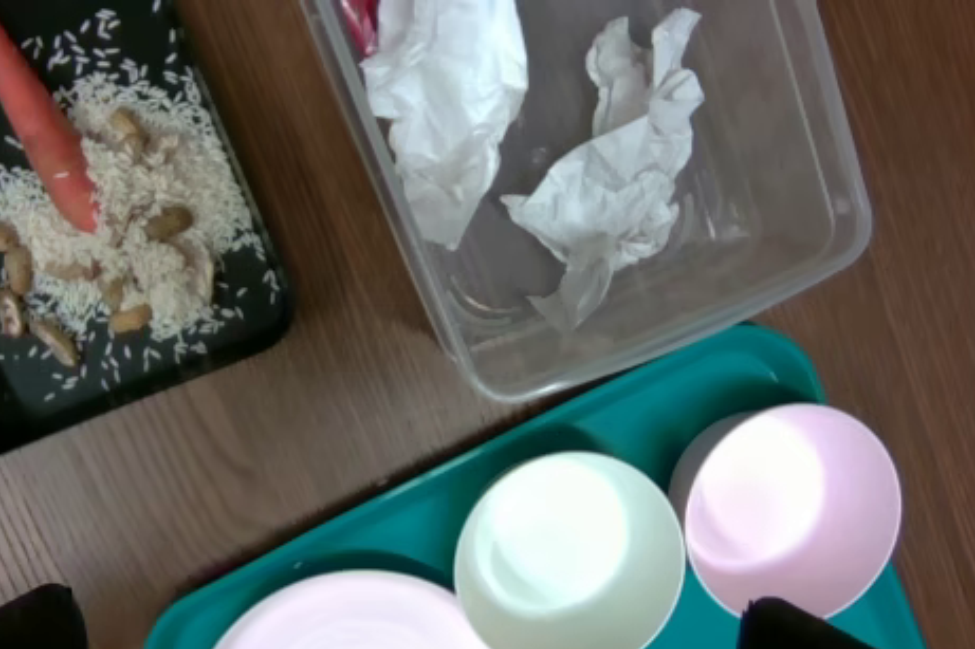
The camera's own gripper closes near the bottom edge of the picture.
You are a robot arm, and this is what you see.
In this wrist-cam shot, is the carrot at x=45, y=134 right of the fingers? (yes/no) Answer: no
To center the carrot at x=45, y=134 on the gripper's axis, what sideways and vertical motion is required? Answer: 17.4 centimetres left, 3.6 centimetres up
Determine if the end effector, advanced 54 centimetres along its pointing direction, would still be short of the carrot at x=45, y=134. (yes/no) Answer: no
